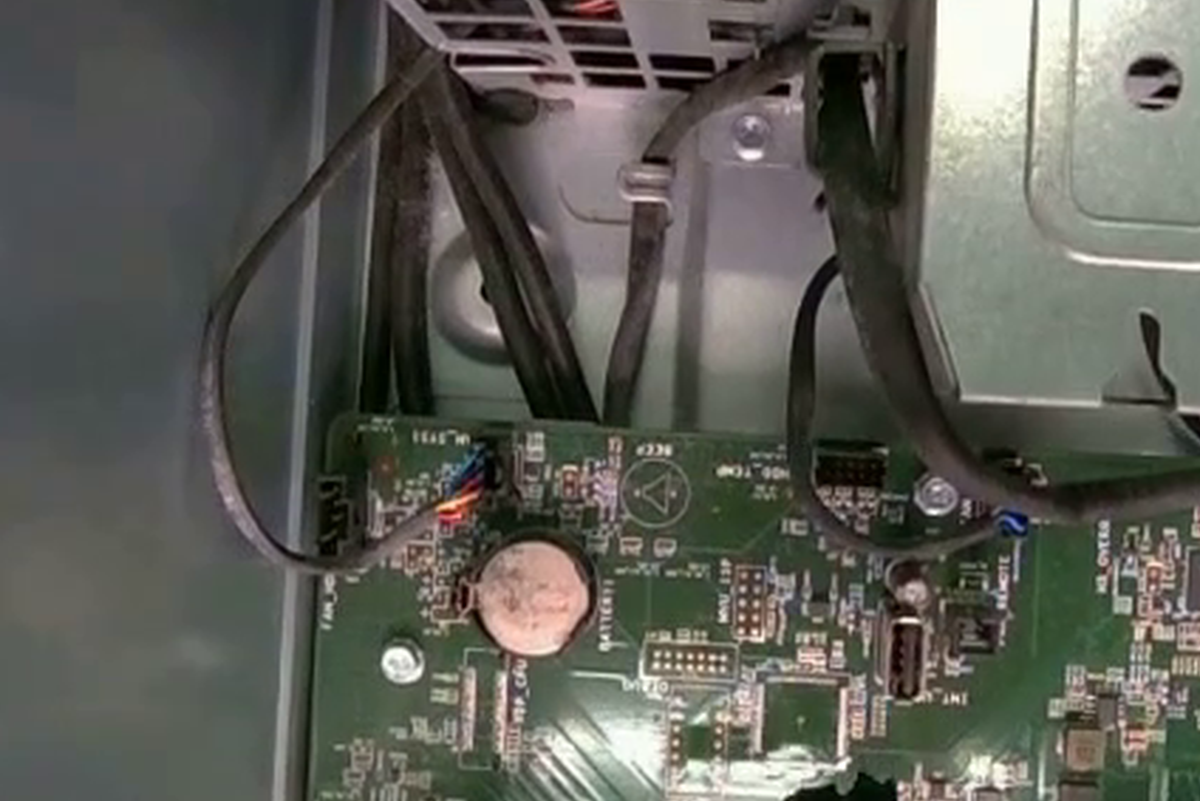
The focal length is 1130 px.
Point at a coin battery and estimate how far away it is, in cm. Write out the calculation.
Pixel: (533, 592)
Edges: (491, 638), (577, 552)
Size in the image = sqrt((577 - 491)^2 + (638 - 552)^2) = 122 px
Actual size: about 2.1 cm
Depth = focal length * actual size / size in the image = 1130 * 2.1 / 122 = 19.5 cm
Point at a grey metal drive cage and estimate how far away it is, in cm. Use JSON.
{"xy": [1153, 89], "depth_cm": 12.1}
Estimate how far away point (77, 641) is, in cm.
13.5
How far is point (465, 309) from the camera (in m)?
0.218
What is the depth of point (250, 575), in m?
0.181
